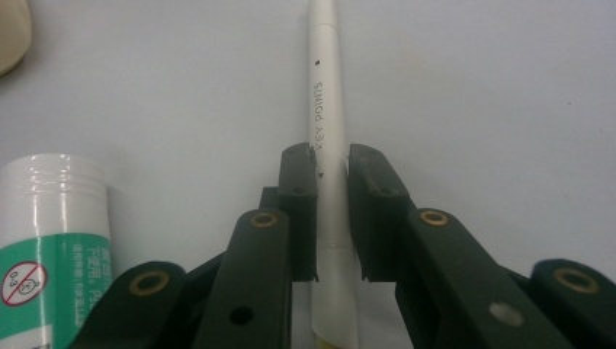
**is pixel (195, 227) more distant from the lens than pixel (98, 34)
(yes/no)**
No

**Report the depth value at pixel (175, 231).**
About 10.6 cm

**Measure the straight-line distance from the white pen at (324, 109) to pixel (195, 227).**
About 5.9 cm

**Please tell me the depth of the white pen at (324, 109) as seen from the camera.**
About 10.6 cm

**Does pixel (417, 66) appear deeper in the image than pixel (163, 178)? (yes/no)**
Yes

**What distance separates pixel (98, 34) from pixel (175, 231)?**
About 10.6 cm

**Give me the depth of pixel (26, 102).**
About 12.7 cm

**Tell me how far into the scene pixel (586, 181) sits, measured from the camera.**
About 11.5 cm

